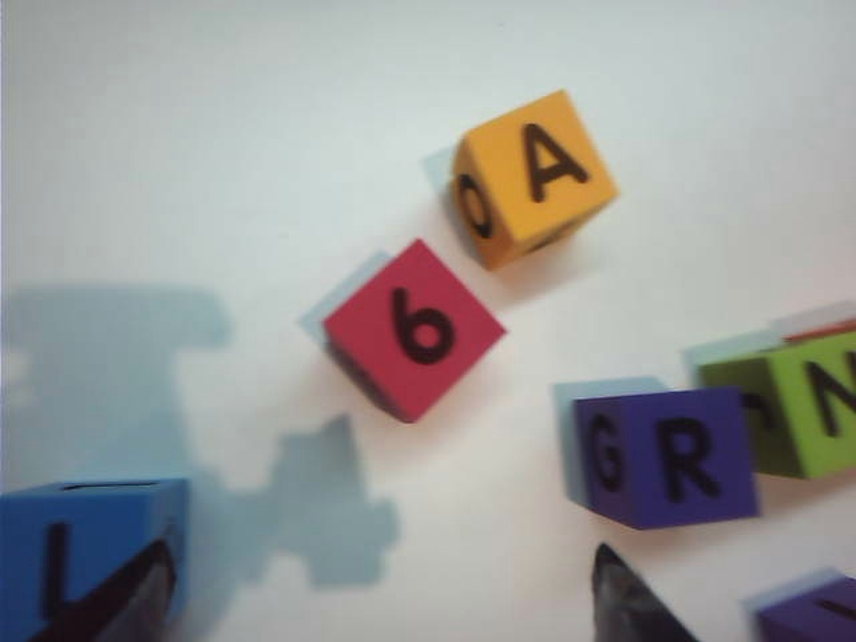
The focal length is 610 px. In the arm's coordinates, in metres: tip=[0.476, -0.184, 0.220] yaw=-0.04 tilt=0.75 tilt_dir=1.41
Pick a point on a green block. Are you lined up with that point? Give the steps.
Green block: pixel (797, 387)
Where the gripper would land if it went straight down: (370, 504)
Error right in the picture ≈ 0.169 m
Error up in the picture ≈ 0.051 m
Picture right, in the arm's axes = (cos(yaw), sin(yaw)) = (cos(-0.04), sin(-0.04)) = (0.999, -0.040)
Picture up, in the arm's axes = (-sin(yaw), cos(yaw)) = (0.040, 0.999)
Move = error right × picture right + error up × picture up = 0.169 × (0.999, -0.040) + 0.051 × (0.040, 0.999) = (0.171, 0.044) m
New position = tip + move = (0.476, -0.184) + (0.171, 0.044) = (0.647, -0.140) m
Distance to move = √(0.171² + 0.044²) = 0.177 m
Lined up (within 0.02 m)? 0.177 ≥ 0.02, so no
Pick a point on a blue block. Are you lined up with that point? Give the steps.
Blue block: pixel (666, 455)
Where the gripper would land if it went straight down: (370, 504)
Error right in the picture ≈ 0.111 m
Error up in the picture ≈ 0.022 m
Picture right, in the arm's axes = (cos(yaw), sin(yaw)) = (cos(-0.04), sin(-0.04)) = (0.999, -0.040)
Picture up, in the arm's axes = (-sin(yaw), cos(yaw)) = (0.040, 0.999)
Move = error right × picture right + error up × picture up = 0.111 × (0.999, -0.040) + 0.022 × (0.040, 0.999) = (0.112, 0.018) m
New position = tip + move = (0.476, -0.184) + (0.112, 0.018) = (0.588, -0.166) m
Distance to move = √(0.112² + 0.018²) = 0.113 m
Lined up (within 0.02 m)? 0.113 ≥ 0.02, so no
